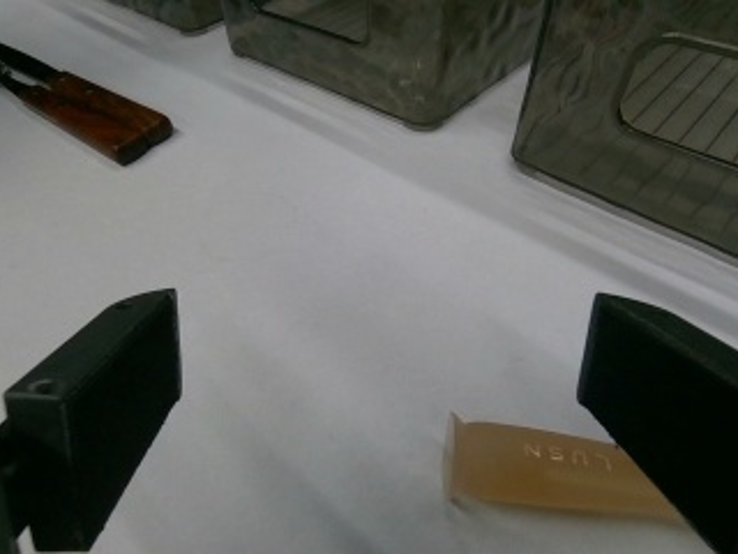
- So how far away from us is the tan plastic spoon located at <545, 469> in this picture?
A: 7.7 cm
B: 26.9 cm
C: 17.8 cm
D: 11.7 cm
- D
- So how far away from us is point <446, 368> in this picture?
A: 15.1 cm
B: 4.3 cm
C: 8.1 cm
- A
- So how far away from us is point <294, 84> in this picture?
A: 39.7 cm
B: 59.6 cm
C: 26.5 cm
- C
- So how far away from us is point <197, 188> in this picture?
A: 21.0 cm
B: 35.6 cm
- A
- So how far away from us is point <612, 511> in this picture?
A: 25.1 cm
B: 12.5 cm
- B
